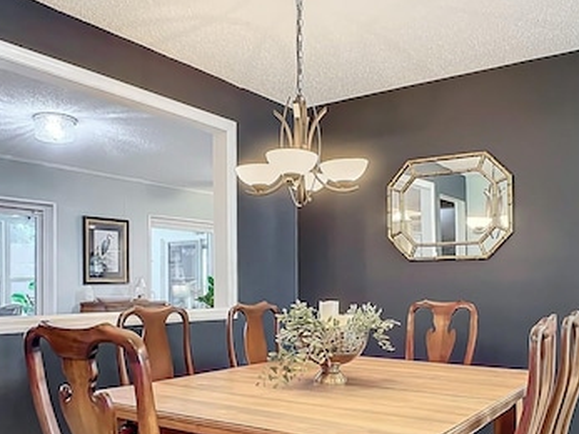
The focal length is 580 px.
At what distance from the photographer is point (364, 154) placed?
4.25 m

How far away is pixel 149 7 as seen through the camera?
9.79ft

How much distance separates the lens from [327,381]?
221cm

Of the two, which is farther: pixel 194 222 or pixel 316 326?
pixel 194 222

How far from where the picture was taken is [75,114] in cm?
457

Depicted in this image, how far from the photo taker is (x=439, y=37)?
10.7ft

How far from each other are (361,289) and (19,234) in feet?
12.4

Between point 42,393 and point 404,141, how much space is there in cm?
312

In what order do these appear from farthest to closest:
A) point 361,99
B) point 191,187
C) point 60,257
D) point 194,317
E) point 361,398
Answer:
point 191,187
point 60,257
point 361,99
point 194,317
point 361,398

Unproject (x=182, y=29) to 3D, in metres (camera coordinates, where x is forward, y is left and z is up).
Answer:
(3.22, 0.55, 0.97)

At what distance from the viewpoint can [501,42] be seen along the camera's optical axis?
3302mm

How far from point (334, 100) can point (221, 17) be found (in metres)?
1.51

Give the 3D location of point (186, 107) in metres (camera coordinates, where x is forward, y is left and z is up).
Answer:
(3.67, 0.62, 0.65)

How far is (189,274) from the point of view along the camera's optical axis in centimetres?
774

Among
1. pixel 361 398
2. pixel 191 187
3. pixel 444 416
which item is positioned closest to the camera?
pixel 444 416

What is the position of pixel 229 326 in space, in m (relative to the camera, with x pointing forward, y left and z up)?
(2.98, 0.31, -0.58)

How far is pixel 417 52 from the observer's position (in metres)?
3.48

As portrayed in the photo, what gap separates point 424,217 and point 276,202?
111 centimetres

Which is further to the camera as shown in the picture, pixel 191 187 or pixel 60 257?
pixel 191 187

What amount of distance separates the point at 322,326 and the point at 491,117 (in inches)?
85.8

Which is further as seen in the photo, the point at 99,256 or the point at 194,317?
the point at 99,256

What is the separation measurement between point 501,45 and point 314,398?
2.40 meters

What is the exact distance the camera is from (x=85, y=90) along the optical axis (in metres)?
3.20
